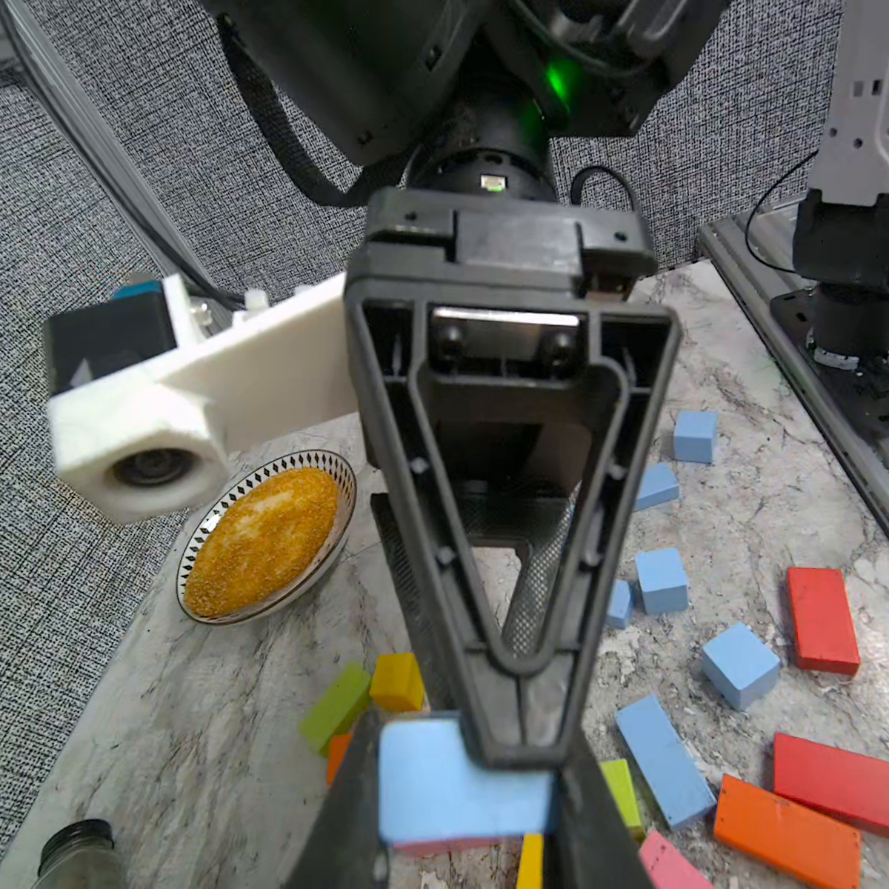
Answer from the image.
After a quarter turn clockwise, is the matte blue cube located at (x=739, y=661) below or above the yellow block located at (x=532, y=853)?
below

If the gripper drifted off the yellow block located at (x=532, y=853) and ended up over the matte blue cube located at (x=739, y=661), which way did it drift, left or right?
right

